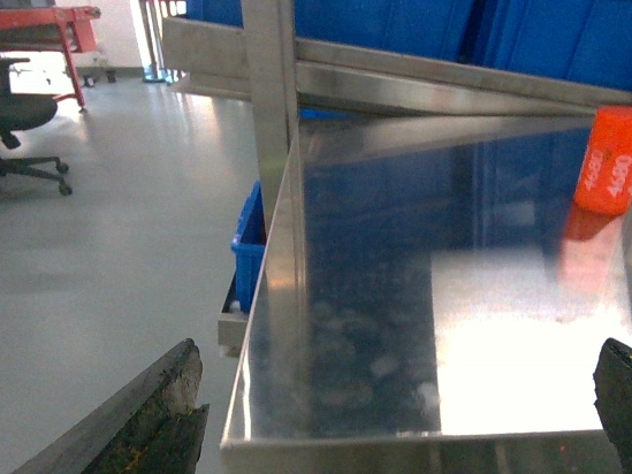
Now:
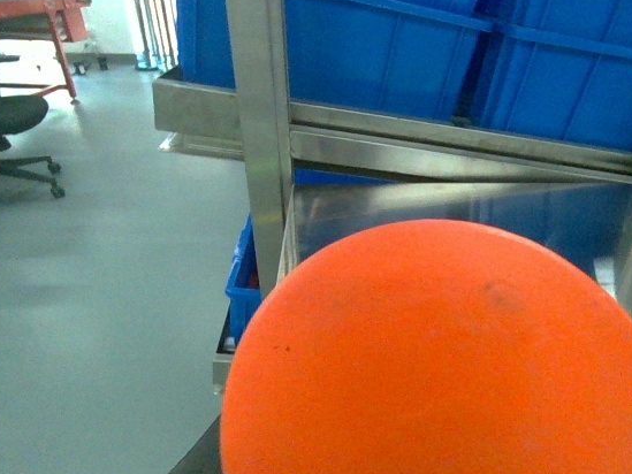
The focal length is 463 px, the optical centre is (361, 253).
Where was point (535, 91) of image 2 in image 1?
[536, 30]
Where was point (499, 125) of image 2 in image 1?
[501, 66]
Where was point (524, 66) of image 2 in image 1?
[524, 3]
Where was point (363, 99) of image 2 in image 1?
[366, 44]
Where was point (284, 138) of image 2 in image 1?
[290, 68]
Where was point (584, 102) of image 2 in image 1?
[585, 41]
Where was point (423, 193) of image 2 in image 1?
[427, 123]
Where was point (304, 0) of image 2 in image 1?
out of view
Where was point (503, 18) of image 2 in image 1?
out of view
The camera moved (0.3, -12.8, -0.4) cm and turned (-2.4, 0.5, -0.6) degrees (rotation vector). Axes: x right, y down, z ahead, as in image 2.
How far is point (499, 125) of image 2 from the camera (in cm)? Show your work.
Match in image 1: (501, 66)
Lens distortion: small
With the camera's turn undone = (501, 66) rotated by (2.4, -0.5, 0.6) degrees = (501, 45)
Parallax in y = 45 - 125 = -80 px
Pixels from centre = 45 - 253 = -208 px
Depth = (focal length · move down - pixels from centre · move ahead) / parallax = (463 · (-12.8) - (-208) · (-0.4)) / (-80) = (-5926.4 - 83.2) / (-80) = -6009.6 / (-80) = 75.1 cm
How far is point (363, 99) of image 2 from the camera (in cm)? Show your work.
Match in image 1: (366, 44)
Lens distortion: small
With the camera's turn undone = (366, 44) rotated by (2.4, -0.5, 0.6) degrees = (364, 20)
Parallax in y = 20 - 99 = -79 px
Pixels from centre = 20 - 253 = -233 px
Depth = (focal length · move down - pixels from centre · move ahead) / parallax = (463 · (-12.8) - (-233) · (-0.4)) / (-79) = (-5926.4 - 93.2) / (-79) = -6019.6 / (-79) = 76.2 cm
